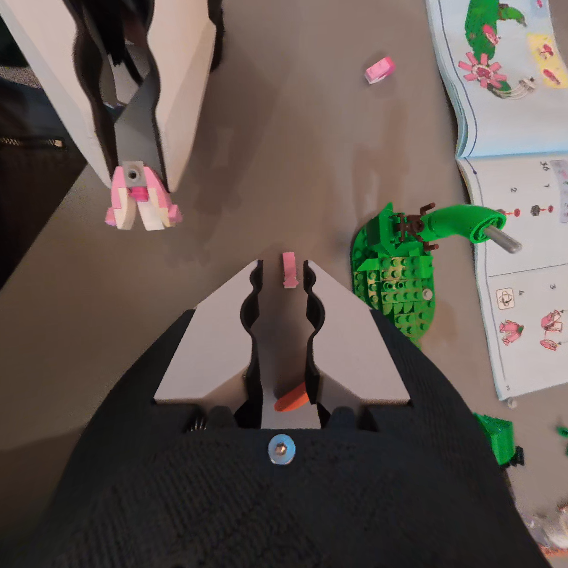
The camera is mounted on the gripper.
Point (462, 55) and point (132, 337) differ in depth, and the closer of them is point (132, 337).
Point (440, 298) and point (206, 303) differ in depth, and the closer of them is point (206, 303).
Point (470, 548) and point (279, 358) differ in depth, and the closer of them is point (470, 548).
